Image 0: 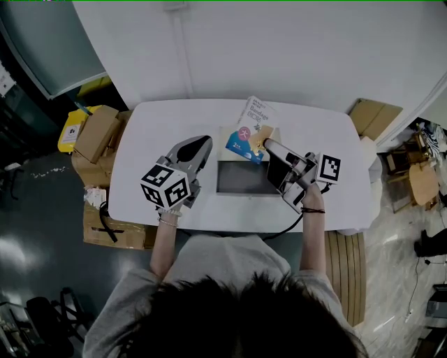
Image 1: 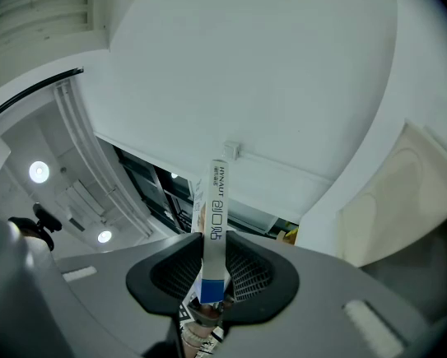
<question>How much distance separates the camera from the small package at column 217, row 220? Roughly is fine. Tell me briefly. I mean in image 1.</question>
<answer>I'd say 11 cm.</answer>
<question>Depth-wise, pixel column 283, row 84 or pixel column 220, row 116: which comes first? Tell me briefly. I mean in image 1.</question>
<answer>Pixel column 283, row 84 is closer.</answer>
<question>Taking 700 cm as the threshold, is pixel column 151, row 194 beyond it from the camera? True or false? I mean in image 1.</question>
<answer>False.</answer>
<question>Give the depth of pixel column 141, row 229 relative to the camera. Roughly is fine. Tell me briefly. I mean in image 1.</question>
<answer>Maybe 415 cm.</answer>
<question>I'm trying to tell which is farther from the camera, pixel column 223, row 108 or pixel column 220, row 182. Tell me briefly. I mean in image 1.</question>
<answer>Pixel column 223, row 108 is the farther one.</answer>
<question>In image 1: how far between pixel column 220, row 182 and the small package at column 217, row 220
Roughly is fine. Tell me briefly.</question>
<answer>About 3 cm, straight-line.</answer>
